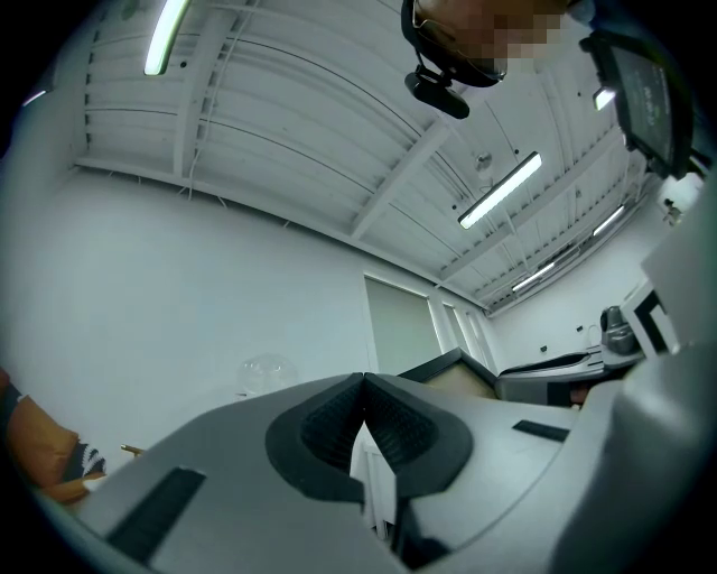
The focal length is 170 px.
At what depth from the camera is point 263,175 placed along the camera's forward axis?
1316mm

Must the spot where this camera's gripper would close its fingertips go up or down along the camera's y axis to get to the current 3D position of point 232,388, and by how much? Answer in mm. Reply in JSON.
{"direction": "down", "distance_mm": 506}

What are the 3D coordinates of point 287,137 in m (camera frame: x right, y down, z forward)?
(-0.614, -1.282, 1.086)

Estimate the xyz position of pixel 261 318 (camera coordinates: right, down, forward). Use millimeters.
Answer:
(-669, 208, 1051)

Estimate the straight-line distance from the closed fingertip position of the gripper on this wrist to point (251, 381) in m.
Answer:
0.728

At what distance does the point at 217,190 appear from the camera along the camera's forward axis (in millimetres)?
1168

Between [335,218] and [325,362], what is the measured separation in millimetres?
1512

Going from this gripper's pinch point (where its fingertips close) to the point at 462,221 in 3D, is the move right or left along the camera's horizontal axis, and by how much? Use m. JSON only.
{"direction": "right", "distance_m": 1.105}

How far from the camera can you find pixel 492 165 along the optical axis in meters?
1.080

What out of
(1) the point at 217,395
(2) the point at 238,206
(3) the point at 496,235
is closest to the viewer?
(1) the point at 217,395

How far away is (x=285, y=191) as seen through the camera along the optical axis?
1495 millimetres

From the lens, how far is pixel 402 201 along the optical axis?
173.4 centimetres

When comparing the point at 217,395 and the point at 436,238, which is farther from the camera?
the point at 436,238

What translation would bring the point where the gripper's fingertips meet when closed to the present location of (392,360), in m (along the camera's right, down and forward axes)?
(0.323, 0.674, 1.506)

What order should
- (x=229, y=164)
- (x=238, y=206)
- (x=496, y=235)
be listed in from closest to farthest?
(x=229, y=164)
(x=238, y=206)
(x=496, y=235)

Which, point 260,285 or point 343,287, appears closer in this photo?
point 260,285

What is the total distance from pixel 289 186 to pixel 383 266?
1.525 meters

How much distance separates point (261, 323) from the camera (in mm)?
1036

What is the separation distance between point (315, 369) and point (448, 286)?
2824mm

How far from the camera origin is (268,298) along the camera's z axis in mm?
1156

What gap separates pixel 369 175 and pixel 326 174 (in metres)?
0.411

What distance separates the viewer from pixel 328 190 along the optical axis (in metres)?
1.557

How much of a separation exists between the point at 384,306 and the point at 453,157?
5.905ft

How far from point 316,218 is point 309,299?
0.914 meters

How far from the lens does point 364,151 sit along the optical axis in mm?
1282

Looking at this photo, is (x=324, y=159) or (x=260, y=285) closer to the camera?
(x=260, y=285)

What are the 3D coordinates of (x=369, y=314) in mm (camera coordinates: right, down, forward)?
(92, 258, 1658)
